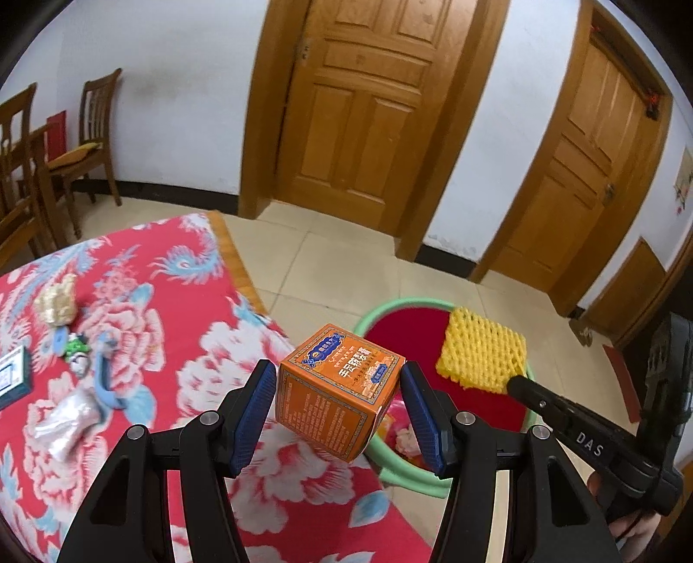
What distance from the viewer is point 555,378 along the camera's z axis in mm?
1022

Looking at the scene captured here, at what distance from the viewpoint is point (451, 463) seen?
0.201 ft

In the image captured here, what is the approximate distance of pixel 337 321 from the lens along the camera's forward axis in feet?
3.297

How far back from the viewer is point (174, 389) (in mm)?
178

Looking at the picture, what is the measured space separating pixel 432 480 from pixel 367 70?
1.494 m

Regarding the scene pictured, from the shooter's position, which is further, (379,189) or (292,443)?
(379,189)

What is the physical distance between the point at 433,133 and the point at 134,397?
1454 millimetres

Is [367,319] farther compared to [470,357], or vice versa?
[367,319]

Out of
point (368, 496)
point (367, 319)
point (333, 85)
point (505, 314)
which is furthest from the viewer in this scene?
point (505, 314)

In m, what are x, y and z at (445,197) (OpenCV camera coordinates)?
(0.493, -0.466, 1.134)

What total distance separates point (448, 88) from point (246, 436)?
4.797 ft

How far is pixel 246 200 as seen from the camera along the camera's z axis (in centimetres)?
128.6

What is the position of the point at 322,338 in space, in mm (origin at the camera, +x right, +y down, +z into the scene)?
(-9, 20, 127)

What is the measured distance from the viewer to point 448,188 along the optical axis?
1101 millimetres

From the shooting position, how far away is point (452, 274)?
4.633 ft

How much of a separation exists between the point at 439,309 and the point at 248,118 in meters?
1.189

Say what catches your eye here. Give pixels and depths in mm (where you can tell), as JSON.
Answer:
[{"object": "bin", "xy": [390, 305], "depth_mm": 329}, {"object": "orange printed carton", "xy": [342, 390], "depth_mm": 103}, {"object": "flat box", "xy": [13, 377]}, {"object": "red floral tablecloth", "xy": [182, 277], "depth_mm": 263}, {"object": "gold wrapper", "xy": [56, 301]}, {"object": "net", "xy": [481, 351]}]

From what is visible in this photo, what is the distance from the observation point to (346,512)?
0.473 feet
